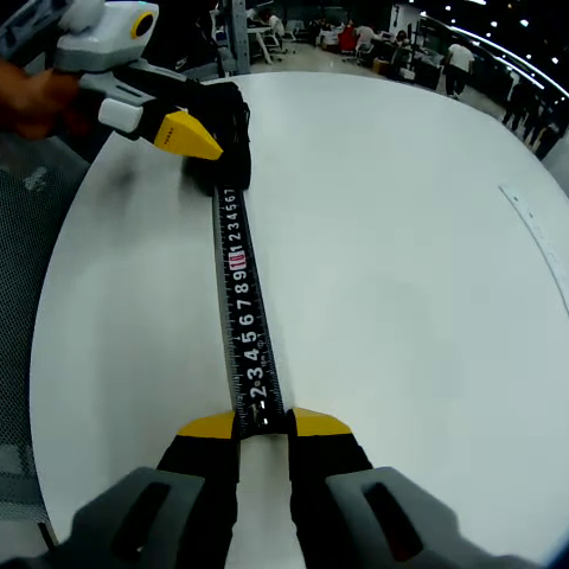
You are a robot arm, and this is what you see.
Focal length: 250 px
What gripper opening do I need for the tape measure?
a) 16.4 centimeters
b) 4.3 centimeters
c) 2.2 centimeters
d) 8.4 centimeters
c
